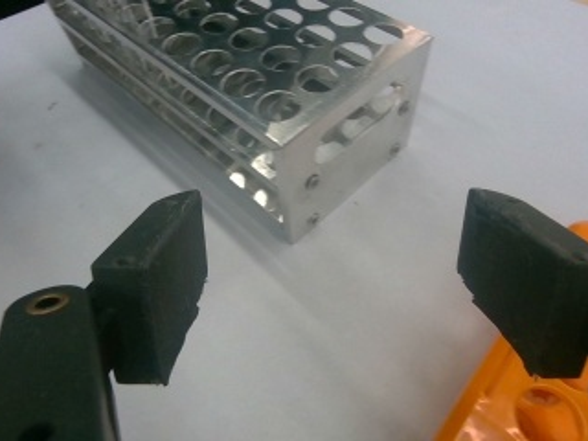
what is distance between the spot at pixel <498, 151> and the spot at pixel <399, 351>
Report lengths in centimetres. 14.2
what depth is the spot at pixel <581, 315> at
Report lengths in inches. 2.7
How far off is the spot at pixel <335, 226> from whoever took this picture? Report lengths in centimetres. 21.8
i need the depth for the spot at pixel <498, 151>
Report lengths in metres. 0.240
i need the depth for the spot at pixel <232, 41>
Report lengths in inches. 7.7
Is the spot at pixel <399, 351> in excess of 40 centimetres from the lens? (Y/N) N.
